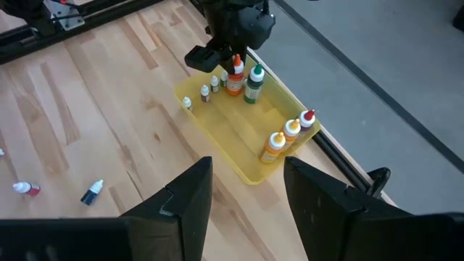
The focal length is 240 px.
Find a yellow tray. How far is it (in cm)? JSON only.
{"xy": [239, 123], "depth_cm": 52.4}
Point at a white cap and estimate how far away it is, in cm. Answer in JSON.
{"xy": [205, 90], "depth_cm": 50.9}
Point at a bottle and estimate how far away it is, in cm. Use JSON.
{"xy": [255, 80], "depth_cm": 47.2}
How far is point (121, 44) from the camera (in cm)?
60.0
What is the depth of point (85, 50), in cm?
58.6
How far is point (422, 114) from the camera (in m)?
1.599
